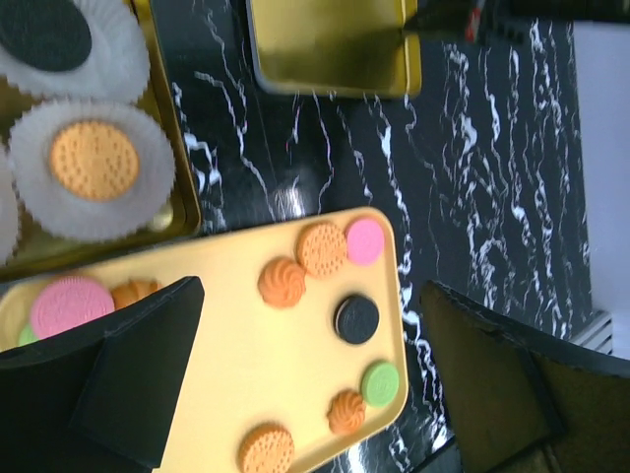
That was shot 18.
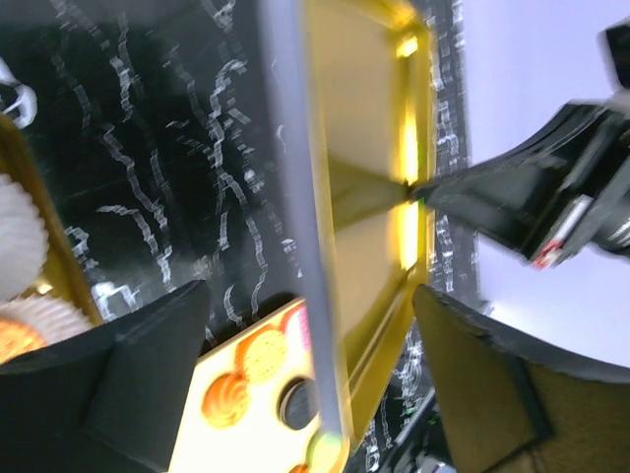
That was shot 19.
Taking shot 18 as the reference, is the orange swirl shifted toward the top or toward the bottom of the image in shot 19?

toward the bottom

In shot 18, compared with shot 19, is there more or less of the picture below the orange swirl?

more

